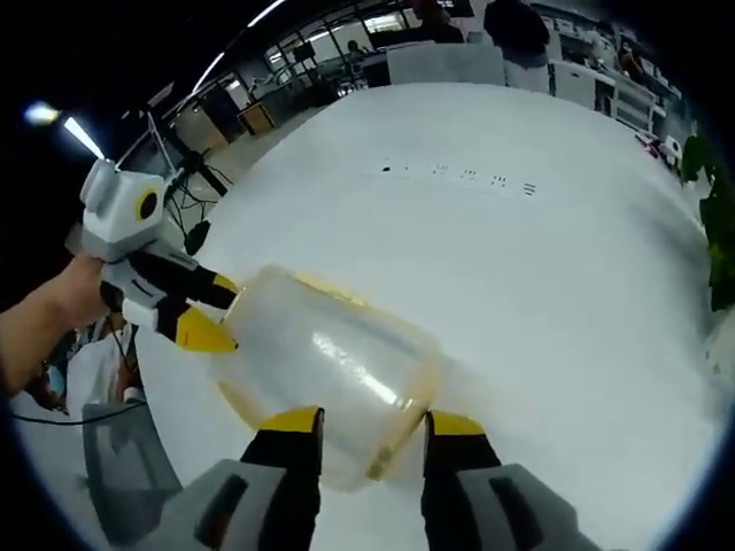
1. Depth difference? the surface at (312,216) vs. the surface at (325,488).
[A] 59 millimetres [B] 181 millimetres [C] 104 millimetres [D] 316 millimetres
[B] 181 millimetres
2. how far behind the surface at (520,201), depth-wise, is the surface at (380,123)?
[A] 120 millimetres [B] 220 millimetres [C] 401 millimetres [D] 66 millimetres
[B] 220 millimetres
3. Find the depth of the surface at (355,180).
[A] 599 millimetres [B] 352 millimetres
[B] 352 millimetres
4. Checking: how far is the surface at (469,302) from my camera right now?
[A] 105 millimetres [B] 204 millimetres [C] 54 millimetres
[B] 204 millimetres
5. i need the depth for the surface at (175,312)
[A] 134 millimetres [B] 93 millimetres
[A] 134 millimetres
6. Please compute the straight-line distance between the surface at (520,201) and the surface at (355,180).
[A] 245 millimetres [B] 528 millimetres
[A] 245 millimetres
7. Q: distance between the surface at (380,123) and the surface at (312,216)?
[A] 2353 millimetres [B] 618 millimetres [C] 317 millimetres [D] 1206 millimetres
[C] 317 millimetres
